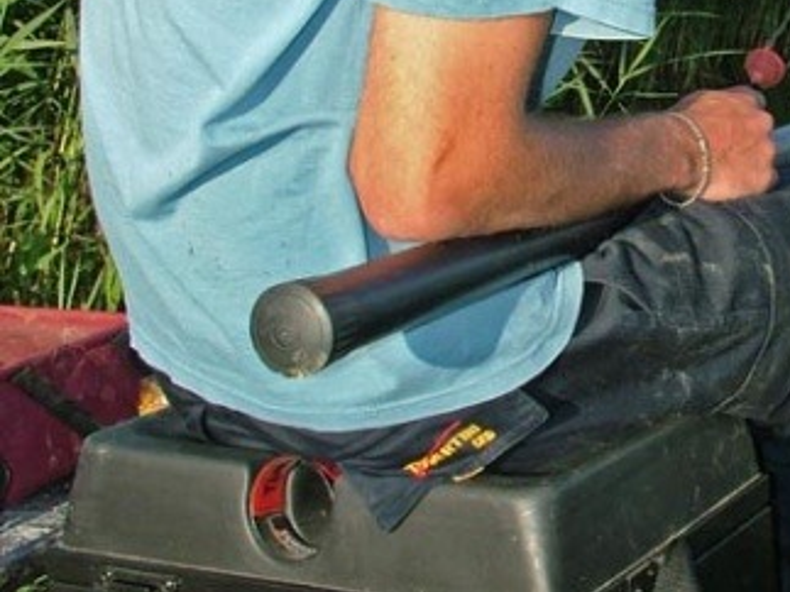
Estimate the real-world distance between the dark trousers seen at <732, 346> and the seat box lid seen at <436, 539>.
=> 0.3 meters
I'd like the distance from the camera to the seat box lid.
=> 2.0 meters
